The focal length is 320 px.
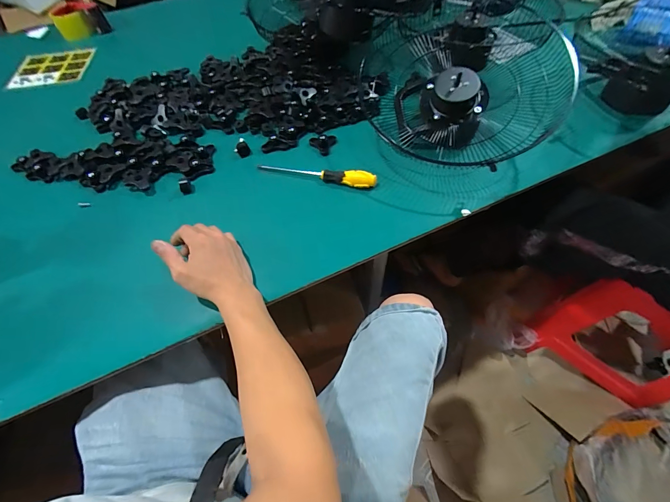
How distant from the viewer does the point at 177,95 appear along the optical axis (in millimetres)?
740

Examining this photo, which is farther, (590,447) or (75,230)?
(590,447)

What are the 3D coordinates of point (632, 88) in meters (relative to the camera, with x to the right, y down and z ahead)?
(0.597, -0.326, 0.639)

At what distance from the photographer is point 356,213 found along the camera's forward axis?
22.78 inches

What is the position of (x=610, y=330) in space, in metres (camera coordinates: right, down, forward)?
(0.945, 0.274, 1.092)

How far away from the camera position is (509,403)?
0.977 meters

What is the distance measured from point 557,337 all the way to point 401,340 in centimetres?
73.4

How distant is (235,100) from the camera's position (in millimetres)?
731

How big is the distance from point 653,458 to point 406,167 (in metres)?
0.884

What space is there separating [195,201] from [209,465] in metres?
0.433

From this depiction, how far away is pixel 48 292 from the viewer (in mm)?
518

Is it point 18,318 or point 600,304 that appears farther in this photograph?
point 600,304

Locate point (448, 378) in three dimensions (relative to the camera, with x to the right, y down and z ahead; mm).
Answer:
(363, 410, 1022)

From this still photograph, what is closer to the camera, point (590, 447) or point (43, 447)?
point (43, 447)

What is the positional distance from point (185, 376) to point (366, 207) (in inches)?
16.18

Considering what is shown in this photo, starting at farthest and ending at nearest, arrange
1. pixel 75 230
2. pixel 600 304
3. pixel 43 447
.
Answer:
pixel 600 304, pixel 75 230, pixel 43 447

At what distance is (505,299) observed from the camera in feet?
3.430

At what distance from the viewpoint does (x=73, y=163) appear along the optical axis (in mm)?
626

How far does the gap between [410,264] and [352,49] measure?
64.7 cm

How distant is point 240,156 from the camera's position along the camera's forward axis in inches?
25.70

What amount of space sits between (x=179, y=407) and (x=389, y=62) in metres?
0.810

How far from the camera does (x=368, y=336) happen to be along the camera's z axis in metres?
0.490

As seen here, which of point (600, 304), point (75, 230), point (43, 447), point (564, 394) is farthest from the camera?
point (564, 394)
